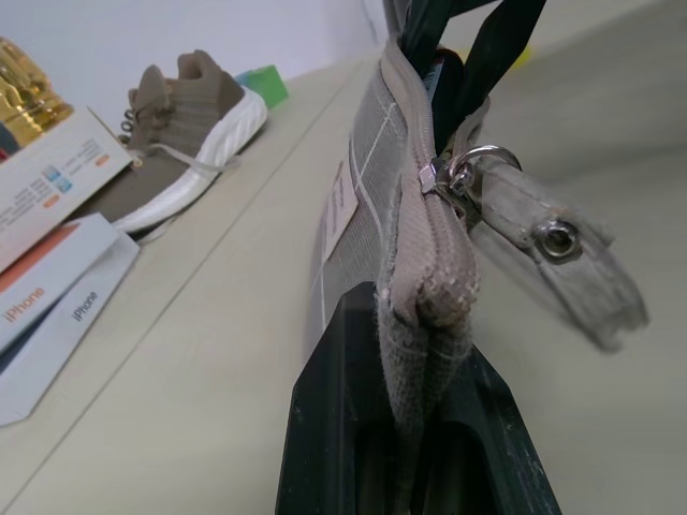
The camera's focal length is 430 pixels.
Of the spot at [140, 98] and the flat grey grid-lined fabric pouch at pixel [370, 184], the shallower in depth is the flat grey grid-lined fabric pouch at pixel [370, 184].
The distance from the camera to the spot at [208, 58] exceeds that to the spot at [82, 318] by 181 mm.
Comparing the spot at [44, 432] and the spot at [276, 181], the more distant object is the spot at [276, 181].
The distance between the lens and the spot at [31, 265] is 311 mm.
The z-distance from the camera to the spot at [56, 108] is 500 mm.
